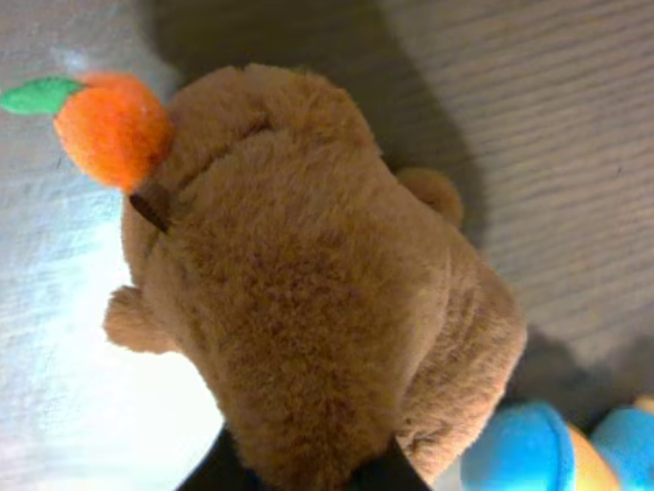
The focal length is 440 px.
Could you tell me how far apart the spot at pixel (x=474, y=75) and the brown plush toy seen at (x=320, y=285) really are?
A: 5.4 cm B: 1.9 cm C: 9.1 cm D: 3.2 cm
-> C
Could you tell me how far apart the spot at pixel (x=615, y=126) and the spot at pixel (x=477, y=338) really are?
A: 20.5 cm B: 13.9 cm C: 6.4 cm D: 9.4 cm
-> D
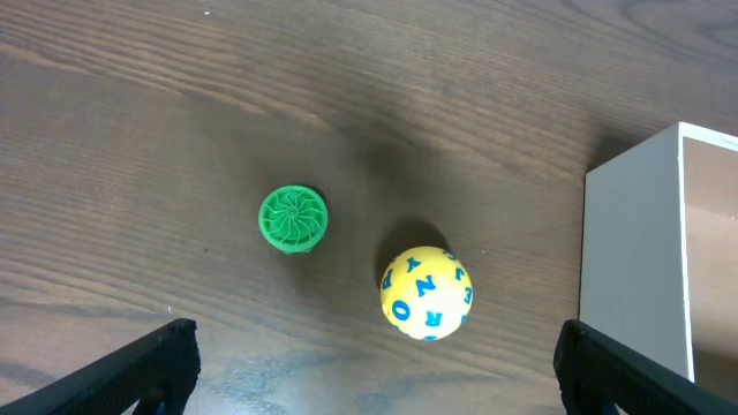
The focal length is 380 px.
Could you tell me how far apart the spot at pixel (x=53, y=337) and the spot at pixel (x=98, y=19) really are?
A: 27.6 cm B: 18.0 cm
-> A
Could you tell me how far apart the spot at pixel (x=8, y=201) and the yellow ball seen at (x=426, y=292) really are?
A: 67.0 cm B: 140.4 cm C: 32.0 cm D: 15.3 cm
-> C
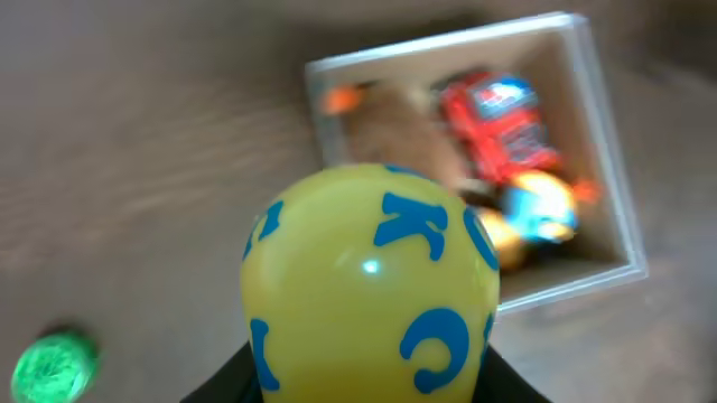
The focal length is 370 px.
Could you tell me how far apart the spot at pixel (x=90, y=253) and the spot at pixel (x=565, y=343) really are?
A: 44.2 cm B: 29.8 cm
-> A
Could you tell me how far apart the spot at pixel (x=651, y=299) and the spot at pixel (x=671, y=320) really are?
A: 5.5 cm B: 3.0 cm C: 1.6 cm
-> B
